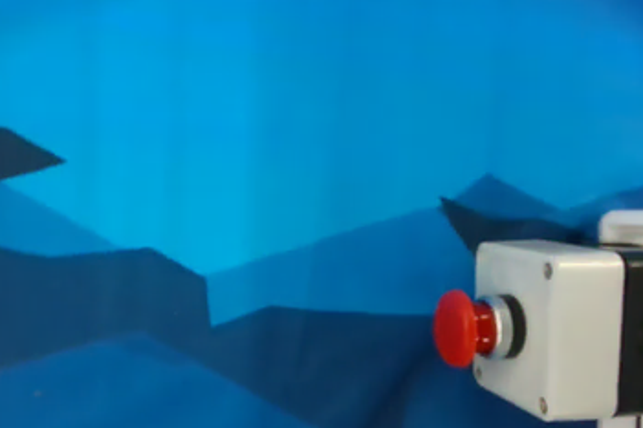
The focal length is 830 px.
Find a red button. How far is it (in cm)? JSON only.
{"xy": [464, 317], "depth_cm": 36.6}
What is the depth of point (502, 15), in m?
0.41
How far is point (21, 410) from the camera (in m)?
0.39
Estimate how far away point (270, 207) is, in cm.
39.9
